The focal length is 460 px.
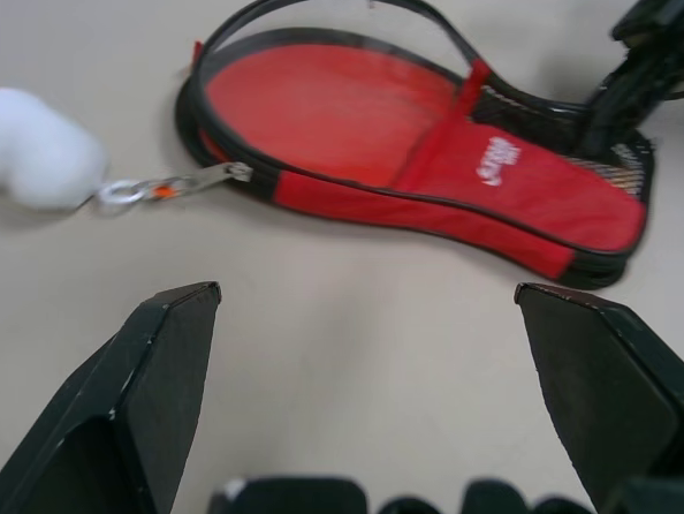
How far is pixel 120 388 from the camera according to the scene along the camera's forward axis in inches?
2.35

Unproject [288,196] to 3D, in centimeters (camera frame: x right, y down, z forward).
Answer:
(-2.6, -2.9, 21.8)

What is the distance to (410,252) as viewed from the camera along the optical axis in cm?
22.6

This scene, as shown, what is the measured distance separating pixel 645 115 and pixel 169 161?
0.27m

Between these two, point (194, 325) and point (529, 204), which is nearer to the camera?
point (194, 325)

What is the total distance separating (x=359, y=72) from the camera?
0.29 m

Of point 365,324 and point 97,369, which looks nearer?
point 97,369

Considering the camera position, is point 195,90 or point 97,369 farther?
point 195,90

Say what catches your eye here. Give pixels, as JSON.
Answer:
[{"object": "paddle", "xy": [333, 108]}]

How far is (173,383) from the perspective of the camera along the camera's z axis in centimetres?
7.2

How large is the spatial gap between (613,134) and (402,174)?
13.2cm

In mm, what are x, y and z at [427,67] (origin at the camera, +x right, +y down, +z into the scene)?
(56, -125, 299)

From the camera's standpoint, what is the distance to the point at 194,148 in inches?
9.25

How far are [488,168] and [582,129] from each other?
70mm

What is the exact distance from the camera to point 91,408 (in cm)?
5.7

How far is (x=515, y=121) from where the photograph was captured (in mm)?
275

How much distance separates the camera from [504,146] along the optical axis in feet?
0.84

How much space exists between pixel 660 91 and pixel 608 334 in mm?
253
